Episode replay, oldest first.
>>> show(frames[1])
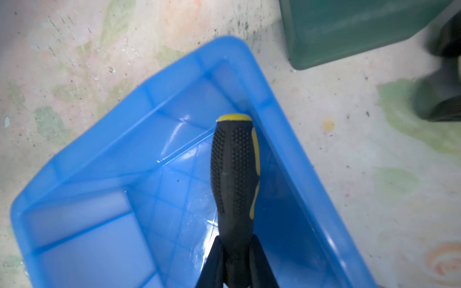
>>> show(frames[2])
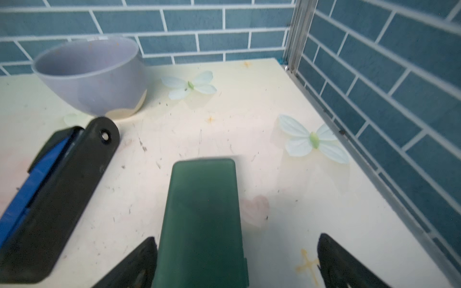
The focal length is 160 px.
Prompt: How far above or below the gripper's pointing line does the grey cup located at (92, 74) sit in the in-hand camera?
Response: 7.6cm up

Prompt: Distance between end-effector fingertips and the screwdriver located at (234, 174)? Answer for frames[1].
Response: approx. 5.1cm

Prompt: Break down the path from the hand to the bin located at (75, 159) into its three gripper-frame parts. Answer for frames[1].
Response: 6.5cm left, 5.4cm up, 0.3cm back

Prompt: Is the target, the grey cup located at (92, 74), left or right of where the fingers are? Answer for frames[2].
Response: left

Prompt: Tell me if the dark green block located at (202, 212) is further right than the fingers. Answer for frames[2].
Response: no

